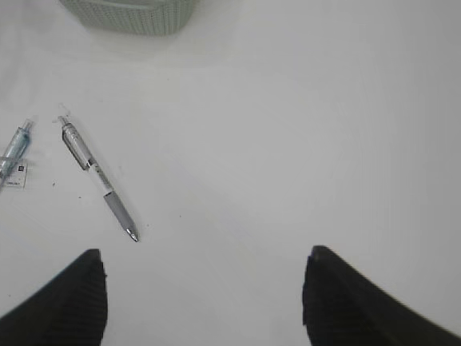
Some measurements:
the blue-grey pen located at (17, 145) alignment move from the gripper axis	181 mm left / 62 mm down.
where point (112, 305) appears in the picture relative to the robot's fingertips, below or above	Below.
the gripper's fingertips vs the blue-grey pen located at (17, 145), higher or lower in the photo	Lower.
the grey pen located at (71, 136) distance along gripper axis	283 mm.
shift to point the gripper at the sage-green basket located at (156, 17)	38 mm left / 56 mm up.
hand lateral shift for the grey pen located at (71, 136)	128 mm left.
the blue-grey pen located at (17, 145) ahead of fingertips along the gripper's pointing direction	279 mm.
